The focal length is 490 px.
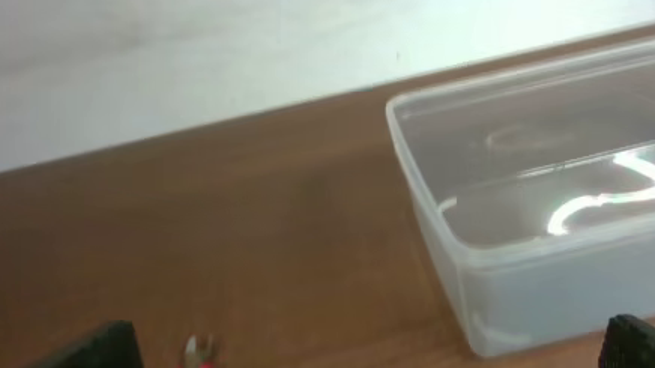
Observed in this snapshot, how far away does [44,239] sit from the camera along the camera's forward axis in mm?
503

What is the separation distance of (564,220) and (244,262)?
25.9 cm

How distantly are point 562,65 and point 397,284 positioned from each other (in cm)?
21.2

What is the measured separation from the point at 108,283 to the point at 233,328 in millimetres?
137

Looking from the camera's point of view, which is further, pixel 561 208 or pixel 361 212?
pixel 361 212

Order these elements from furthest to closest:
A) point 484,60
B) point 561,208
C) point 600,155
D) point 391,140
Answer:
1. point 484,60
2. point 391,140
3. point 600,155
4. point 561,208

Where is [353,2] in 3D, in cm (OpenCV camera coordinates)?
(3.2, -21.7, 57.6)

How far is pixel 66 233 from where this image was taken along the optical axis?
1.645 ft

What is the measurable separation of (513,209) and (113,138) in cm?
50.6

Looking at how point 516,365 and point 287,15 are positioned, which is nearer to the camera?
point 516,365

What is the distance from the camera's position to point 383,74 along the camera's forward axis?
0.63 m

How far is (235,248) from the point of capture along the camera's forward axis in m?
0.43

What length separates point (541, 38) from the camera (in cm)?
61.8

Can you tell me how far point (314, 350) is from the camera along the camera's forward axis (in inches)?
12.84

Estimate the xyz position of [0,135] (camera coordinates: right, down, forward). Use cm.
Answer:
(-40.2, -6.0, 63.8)

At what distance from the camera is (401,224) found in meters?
0.41

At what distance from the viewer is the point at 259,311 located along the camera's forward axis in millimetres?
365

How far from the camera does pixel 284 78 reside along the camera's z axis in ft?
2.04

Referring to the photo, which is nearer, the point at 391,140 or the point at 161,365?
the point at 161,365

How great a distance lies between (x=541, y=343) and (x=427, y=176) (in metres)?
0.16

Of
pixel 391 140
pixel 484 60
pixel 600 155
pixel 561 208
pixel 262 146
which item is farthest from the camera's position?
pixel 484 60

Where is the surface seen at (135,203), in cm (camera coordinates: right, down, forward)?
(-19.5, 2.0, 52.2)

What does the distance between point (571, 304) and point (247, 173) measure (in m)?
0.35
